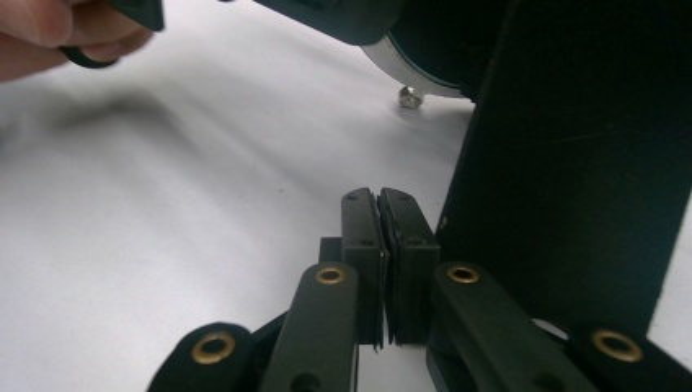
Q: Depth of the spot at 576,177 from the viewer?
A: around 9 centimetres
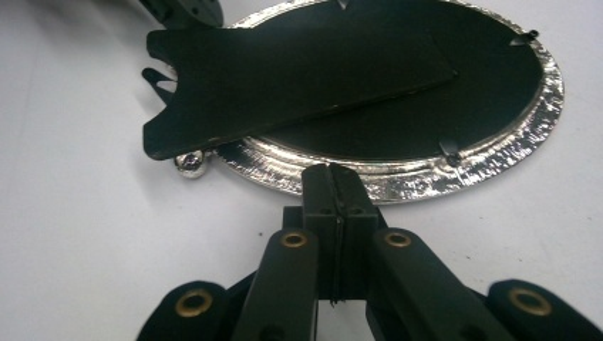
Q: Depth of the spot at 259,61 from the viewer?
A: around 12 centimetres
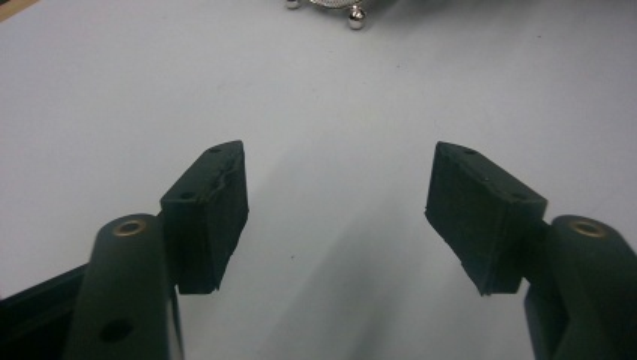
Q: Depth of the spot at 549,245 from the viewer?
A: around 7 centimetres
